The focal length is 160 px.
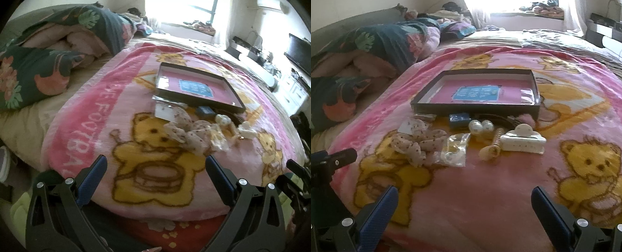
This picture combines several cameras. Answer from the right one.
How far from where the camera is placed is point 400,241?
22.6cm

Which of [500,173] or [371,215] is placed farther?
[500,173]

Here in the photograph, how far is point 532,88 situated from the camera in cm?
43.9

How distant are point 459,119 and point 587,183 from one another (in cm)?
26.6

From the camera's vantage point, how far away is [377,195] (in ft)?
0.84

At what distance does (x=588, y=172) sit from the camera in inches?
8.16

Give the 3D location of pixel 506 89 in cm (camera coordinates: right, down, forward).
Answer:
(11.2, -10.6, 45.2)

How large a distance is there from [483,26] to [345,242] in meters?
2.99

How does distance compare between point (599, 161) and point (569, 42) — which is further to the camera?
point (569, 42)

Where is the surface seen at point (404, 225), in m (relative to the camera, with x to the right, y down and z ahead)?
(-0.105, 0.164, 0.225)

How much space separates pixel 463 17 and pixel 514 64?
2.23m

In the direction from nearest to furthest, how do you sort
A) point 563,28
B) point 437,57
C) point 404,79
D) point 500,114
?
1. point 500,114
2. point 404,79
3. point 437,57
4. point 563,28

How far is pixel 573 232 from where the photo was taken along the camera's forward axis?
56 millimetres

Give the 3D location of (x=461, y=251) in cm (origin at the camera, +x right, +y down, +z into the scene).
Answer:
(-0.7, 19.0, 19.5)

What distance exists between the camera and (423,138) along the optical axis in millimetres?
303

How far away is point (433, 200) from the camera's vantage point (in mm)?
232

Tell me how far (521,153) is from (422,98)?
1.012ft

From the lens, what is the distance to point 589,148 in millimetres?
244

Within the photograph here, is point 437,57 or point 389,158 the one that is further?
point 437,57

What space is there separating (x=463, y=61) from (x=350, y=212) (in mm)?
738

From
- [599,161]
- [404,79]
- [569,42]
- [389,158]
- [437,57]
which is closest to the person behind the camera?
[599,161]

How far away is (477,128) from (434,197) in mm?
139

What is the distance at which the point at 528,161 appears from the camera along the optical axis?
247 mm
